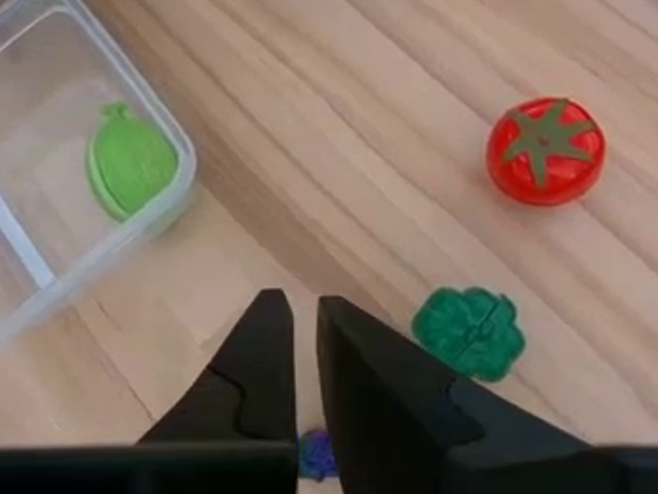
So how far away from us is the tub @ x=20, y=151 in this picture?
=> roughly 391 mm
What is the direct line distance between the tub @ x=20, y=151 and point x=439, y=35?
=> roughly 281 mm
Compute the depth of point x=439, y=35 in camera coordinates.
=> roughly 382 mm
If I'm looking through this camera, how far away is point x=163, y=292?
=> roughly 363 mm
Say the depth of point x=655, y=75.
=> roughly 364 mm
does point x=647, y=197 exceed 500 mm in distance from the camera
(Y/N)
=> N
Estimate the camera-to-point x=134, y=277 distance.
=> roughly 367 mm
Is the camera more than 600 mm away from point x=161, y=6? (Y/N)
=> N
